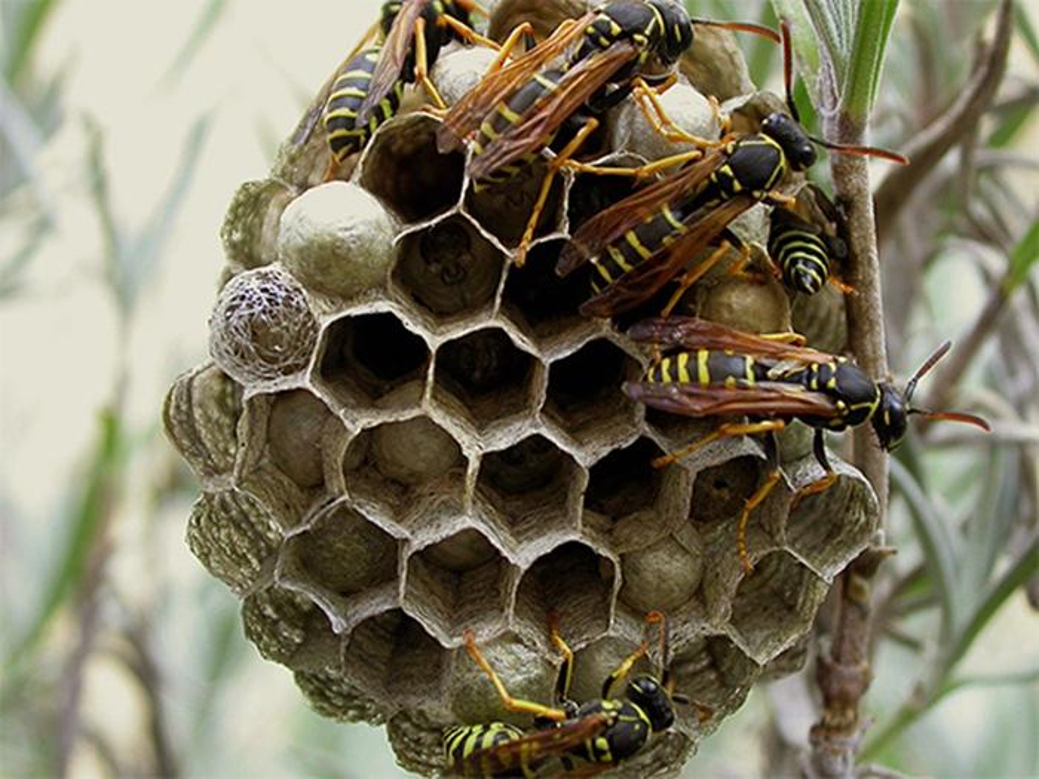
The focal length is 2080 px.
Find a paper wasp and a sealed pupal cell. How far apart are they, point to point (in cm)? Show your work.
Paper wasp: at (769, 393), depth ≈ 10.0 cm
Sealed pupal cell: at (337, 241), depth ≈ 9.9 cm
Gap across the image ≈ 2.2 cm
Depth gap = 10.0 − 9.9 = 0.1 cm
Total distance = √(gap across the image² + depth gap²) = √(2.2² + 0.1²) = 2.2 cm
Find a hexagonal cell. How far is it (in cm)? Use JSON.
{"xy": [404, 469], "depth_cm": 10.6}
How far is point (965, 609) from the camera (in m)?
0.119
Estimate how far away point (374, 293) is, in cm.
10.2
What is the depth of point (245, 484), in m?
0.102
